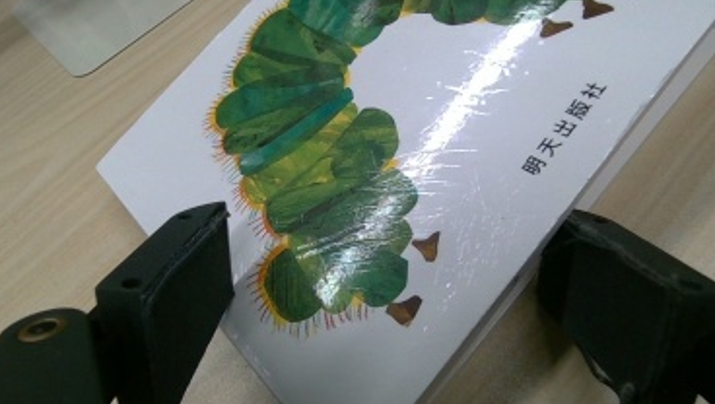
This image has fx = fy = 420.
Measured from the camera, the closer of the spot at pixel (x=131, y=354) and the spot at pixel (x=94, y=272) is the spot at pixel (x=131, y=354).
In the real scene, the spot at pixel (x=131, y=354) and the spot at pixel (x=272, y=327) are separated by 2.9 cm, point to point.
The camera is separated from the spot at pixel (x=158, y=296) by 6.4 cm.
The spot at pixel (x=679, y=150) is more remote from the camera than the spot at pixel (x=595, y=12) by 2.3 cm.
The spot at pixel (x=158, y=296) and the spot at pixel (x=679, y=150) are 13.4 cm apart.
A string stretched from the spot at pixel (x=94, y=272) to the spot at pixel (x=595, y=12) would measure 16.2 cm.
